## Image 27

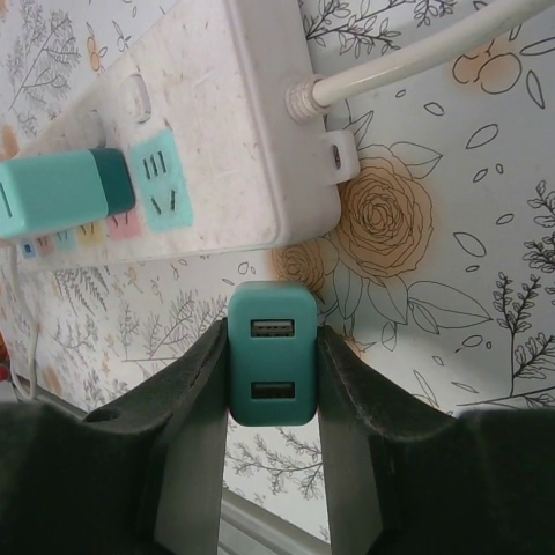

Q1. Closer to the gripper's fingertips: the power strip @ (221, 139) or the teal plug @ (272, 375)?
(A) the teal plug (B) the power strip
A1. (A) the teal plug

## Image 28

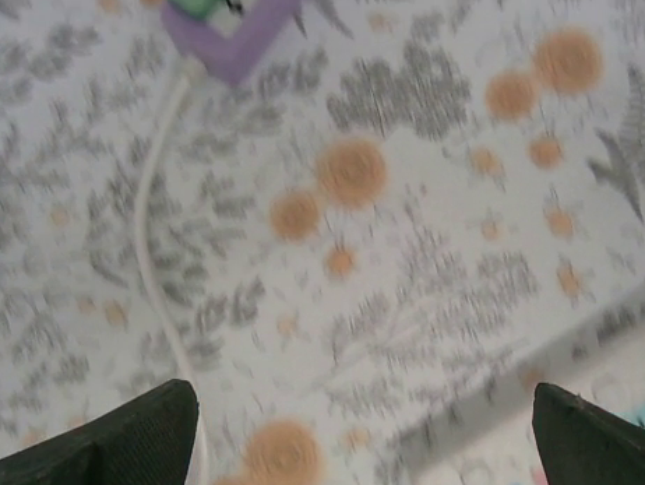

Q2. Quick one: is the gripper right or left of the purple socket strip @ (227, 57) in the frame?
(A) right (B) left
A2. (A) right

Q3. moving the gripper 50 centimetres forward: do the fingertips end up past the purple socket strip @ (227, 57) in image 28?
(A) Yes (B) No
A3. (A) Yes

